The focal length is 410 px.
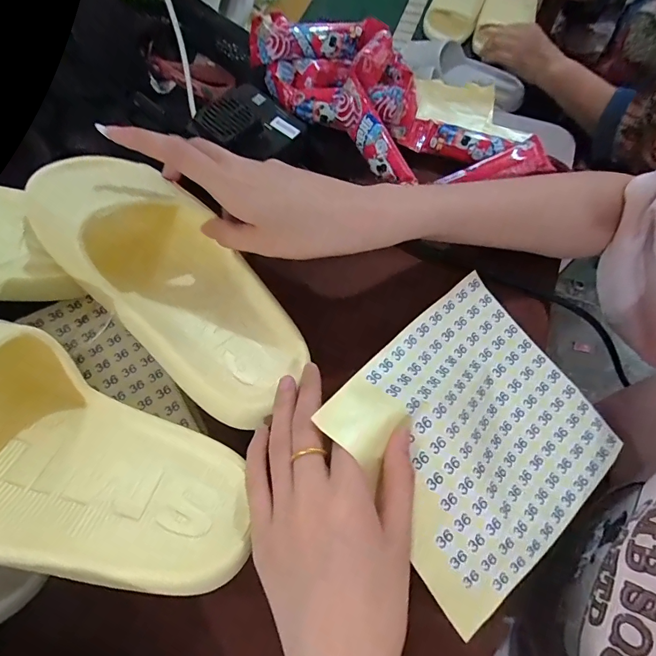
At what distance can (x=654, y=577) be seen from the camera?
0.657 ft

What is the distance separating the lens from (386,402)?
0.769 ft

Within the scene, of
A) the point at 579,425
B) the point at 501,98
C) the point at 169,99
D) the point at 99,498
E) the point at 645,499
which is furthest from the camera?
the point at 501,98

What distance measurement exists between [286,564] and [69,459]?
131 mm

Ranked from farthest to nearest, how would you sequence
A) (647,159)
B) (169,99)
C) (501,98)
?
(501,98), (647,159), (169,99)

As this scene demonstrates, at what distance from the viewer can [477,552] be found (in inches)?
9.25

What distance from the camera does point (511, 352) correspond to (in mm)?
292

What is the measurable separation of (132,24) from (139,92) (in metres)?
0.082

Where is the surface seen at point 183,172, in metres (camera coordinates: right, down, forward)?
(-0.087, -0.094, 0.248)

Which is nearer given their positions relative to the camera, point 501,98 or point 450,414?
point 450,414

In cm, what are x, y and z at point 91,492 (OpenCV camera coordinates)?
(-12.4, 8.6, 21.7)

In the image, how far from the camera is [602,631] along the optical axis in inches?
8.05

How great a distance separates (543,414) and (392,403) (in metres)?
0.119

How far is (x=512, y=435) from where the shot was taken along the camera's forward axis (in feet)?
0.886

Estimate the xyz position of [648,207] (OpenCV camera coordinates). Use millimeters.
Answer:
(217, -81, 279)

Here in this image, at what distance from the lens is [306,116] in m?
0.350

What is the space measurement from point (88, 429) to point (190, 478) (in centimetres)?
6.5

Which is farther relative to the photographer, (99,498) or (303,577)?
(99,498)

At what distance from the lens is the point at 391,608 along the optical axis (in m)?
0.186

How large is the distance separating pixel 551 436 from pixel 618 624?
0.339 ft

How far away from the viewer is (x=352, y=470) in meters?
0.200

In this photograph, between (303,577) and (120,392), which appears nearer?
(303,577)

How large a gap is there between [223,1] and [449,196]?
0.754 meters
